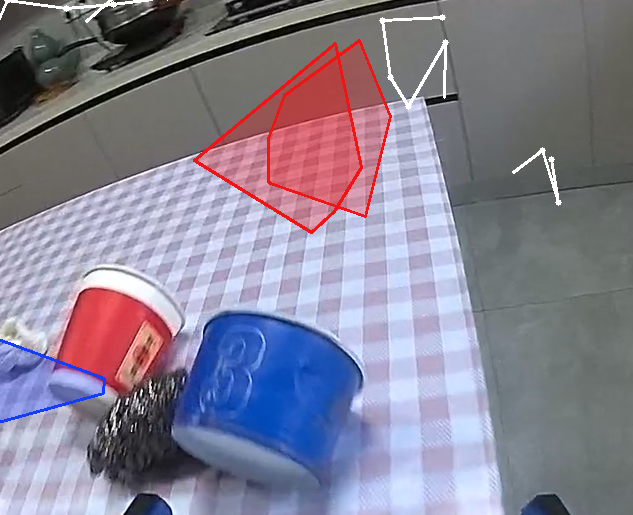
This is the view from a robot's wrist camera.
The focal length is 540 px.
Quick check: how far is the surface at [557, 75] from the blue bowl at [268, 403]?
165.0 cm
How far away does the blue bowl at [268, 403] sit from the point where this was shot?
19.8 cm
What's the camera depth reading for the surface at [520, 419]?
114.8 cm
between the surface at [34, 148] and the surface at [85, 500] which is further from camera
the surface at [34, 148]
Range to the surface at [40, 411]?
34.1 cm
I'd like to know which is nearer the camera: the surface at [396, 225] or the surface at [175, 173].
the surface at [396, 225]
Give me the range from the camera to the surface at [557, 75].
151.6 cm
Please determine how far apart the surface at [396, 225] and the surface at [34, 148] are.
185.3 cm
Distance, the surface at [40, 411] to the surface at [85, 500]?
10.6 cm
